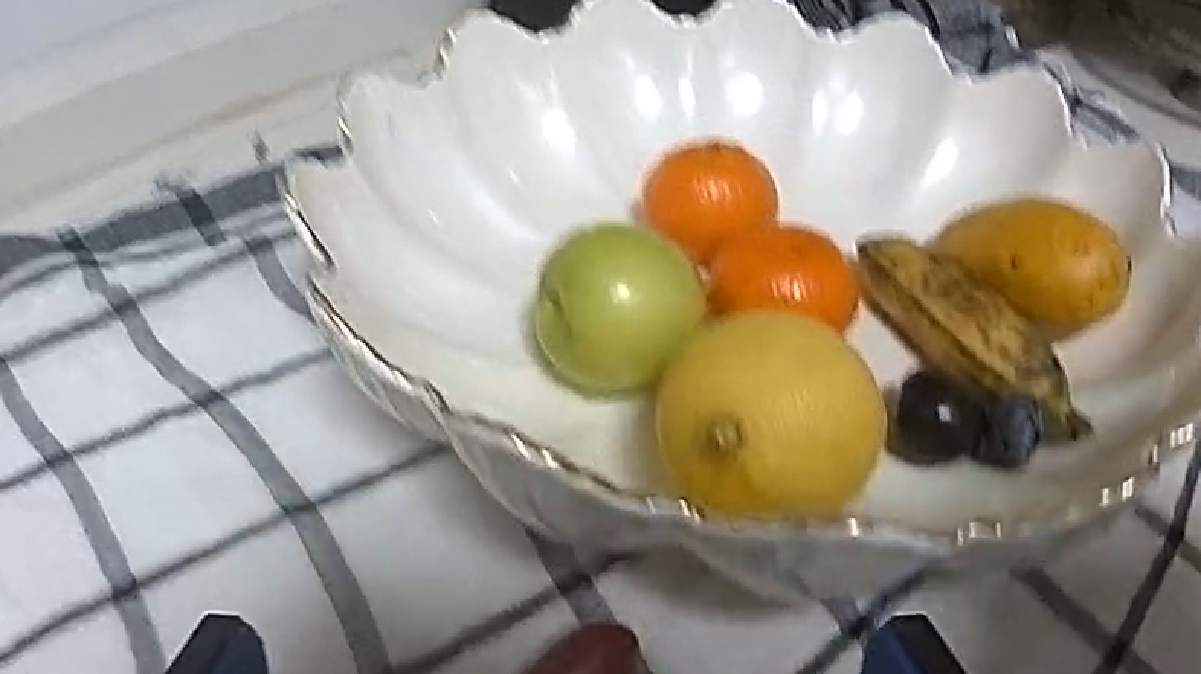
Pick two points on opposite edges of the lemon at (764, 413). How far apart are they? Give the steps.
Actual size: about 5.2 cm
Edges: (653, 413), (885, 413)
Size in the image = 885 - 653 = 232 px
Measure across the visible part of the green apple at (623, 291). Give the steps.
Actual size: about 4.8 cm
Edges: (556, 376), (664, 240)
Size in the image = sqrt((664 - 556)^2 + (376 - 240)^2) = 174 px
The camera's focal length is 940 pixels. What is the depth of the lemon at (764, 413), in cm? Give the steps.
Depth = focal length * actual size / size in the image = 940 * 5.2 / 232 = 21.1 cm
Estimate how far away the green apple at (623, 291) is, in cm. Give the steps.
Depth = focal length * actual size / size in the image = 940 * 4.8 / 174 = 25.9 cm
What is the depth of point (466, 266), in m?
0.313
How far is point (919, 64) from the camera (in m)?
0.352
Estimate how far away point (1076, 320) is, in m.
0.262
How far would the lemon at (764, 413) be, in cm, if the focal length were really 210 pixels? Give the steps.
Depth = focal length * actual size / size in the image = 210 * 5.2 / 232 = 4.7 cm
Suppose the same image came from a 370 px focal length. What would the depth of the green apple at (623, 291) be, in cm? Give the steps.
Depth = focal length * actual size / size in the image = 370 * 4.8 / 174 = 10.2 cm
